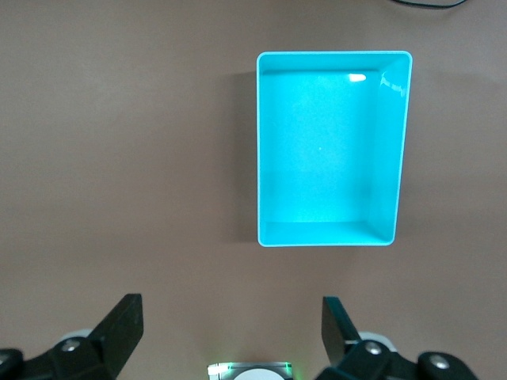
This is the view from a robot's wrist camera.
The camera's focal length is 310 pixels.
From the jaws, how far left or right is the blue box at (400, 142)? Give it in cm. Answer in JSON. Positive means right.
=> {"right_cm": 25.4}
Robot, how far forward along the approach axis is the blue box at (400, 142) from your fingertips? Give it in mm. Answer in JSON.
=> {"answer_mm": 351}
